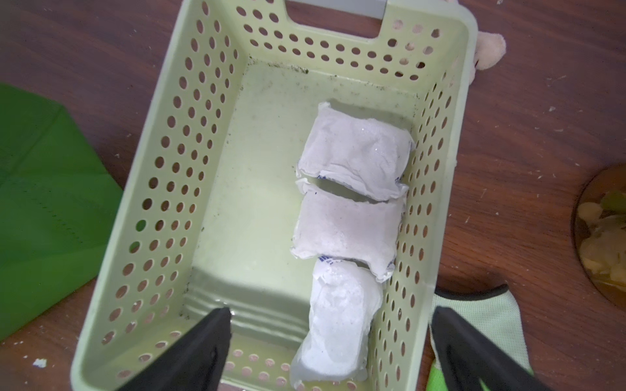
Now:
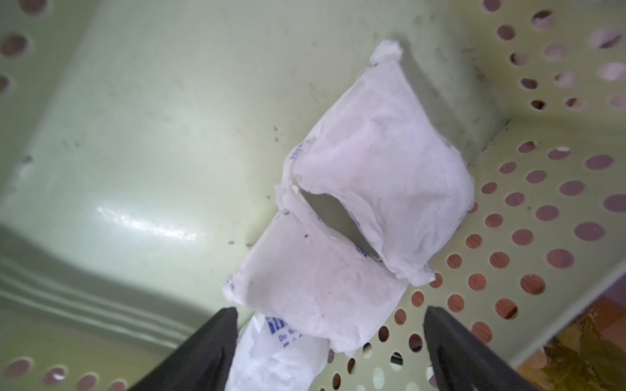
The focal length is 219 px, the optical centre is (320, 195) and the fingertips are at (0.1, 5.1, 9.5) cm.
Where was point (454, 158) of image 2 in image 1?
[370, 121]
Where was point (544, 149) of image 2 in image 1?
[430, 91]
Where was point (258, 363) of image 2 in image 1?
[320, 285]
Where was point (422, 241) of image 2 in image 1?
[381, 168]
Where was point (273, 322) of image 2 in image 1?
[322, 257]
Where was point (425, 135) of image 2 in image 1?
[348, 120]
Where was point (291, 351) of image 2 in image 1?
[337, 268]
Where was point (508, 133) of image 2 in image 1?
[420, 99]
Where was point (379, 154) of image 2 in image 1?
[333, 141]
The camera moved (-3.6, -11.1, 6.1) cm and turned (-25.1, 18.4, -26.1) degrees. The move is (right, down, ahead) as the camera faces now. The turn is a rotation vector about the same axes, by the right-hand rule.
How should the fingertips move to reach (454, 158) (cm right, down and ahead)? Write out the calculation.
Same point in image 1: (370, 121)
Lens distortion: small
Without the rotation = (370, 121) rotated by (25.1, -18.4, 26.1) degrees = (362, 21)
Parallax in y = 21 - 158 = -137 px
Pixels from centre = 21 - 195 = -174 px
Depth = (focal length × move down - pixels from centre × move ahead) / parallax = (219 × (-11.1) - (-174) × 6.1) / (-137) = (-2430.9 - (-1061.4)) / (-137) = -1369.5 / (-137) = 10.0 cm
Right of the camera = (x - centre x) × depth / focal length = (454 - 320) × 10.0 / 219 = 6.1 cm
Down from the camera = (y - centre y) × depth / focal length = (158 - 195) × 10.0 / 219 = -1.7 cm
From the fingertips = (right, down, depth) - fingertips = (6.1, -1.7, 10.0) - (0.1, 5.1, 9.5) = (6.0, -6.8, 0.5) cm
Is that point where the fingertips would close? no
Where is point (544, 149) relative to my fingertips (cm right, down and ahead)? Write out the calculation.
Same point in image 1: (430, 91)
Lens distortion: small
Without the rotation = (430, 91) rotated by (25.1, -18.4, 26.1) degrees = (432, 29)
Parallax in y = 29 - 149 = -120 px
Pixels from centre = 29 - 195 = -166 px
Depth = (focal length × move down - pixels from centre × move ahead) / parallax = (219 × (-11.1) - (-166) × 6.1) / (-120) = (-2430.9 - (-1012.6)) / (-120) = -1418.3 / (-120) = 11.8 cm
Right of the camera = (x - centre x) × depth / focal length = (544 - 320) × 11.8 / 219 = 12.1 cm
Down from the camera = (y - centre y) × depth / focal length = (149 - 195) × 11.8 / 219 = -2.5 cm
From the fingertips = (right, down, depth) - fingertips = (12.1, -2.5, 11.8) - (0.1, 5.1, 9.5) = (12.0, -7.6, 2.3) cm
Is that point where the fingertips would close? no
